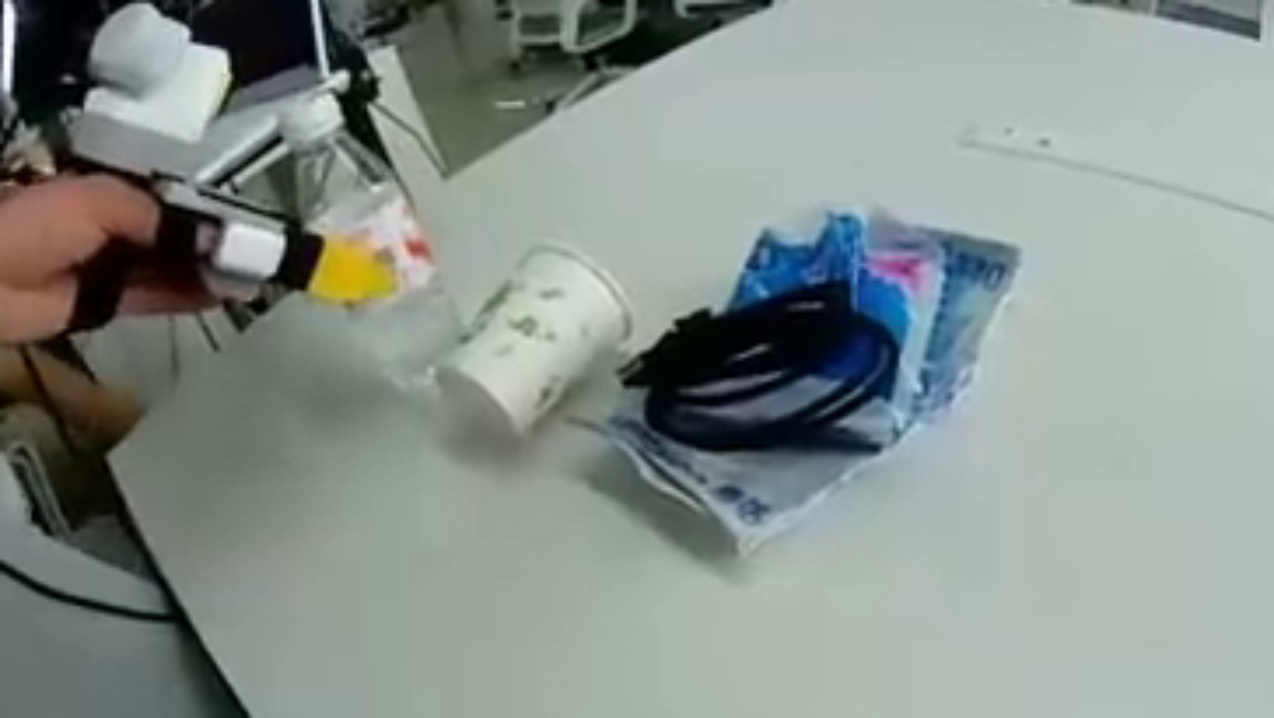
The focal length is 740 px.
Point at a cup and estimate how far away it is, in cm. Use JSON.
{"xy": [558, 316], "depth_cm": 33.4}
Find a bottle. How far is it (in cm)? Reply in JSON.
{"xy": [348, 194], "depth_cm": 32.4}
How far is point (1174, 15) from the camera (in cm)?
160.9
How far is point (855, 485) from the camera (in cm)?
28.9
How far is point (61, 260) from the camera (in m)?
0.234
